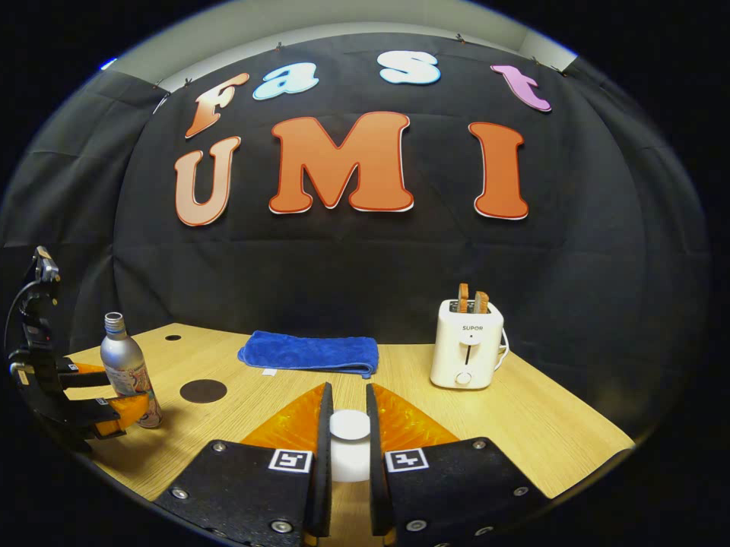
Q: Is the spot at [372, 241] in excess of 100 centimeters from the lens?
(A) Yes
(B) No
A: B
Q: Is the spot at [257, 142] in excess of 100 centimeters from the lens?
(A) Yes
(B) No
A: B
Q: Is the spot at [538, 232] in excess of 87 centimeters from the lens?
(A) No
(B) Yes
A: A
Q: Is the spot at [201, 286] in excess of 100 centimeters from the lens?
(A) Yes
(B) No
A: B
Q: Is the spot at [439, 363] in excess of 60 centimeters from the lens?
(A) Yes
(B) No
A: B
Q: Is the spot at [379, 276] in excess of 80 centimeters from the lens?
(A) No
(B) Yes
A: A
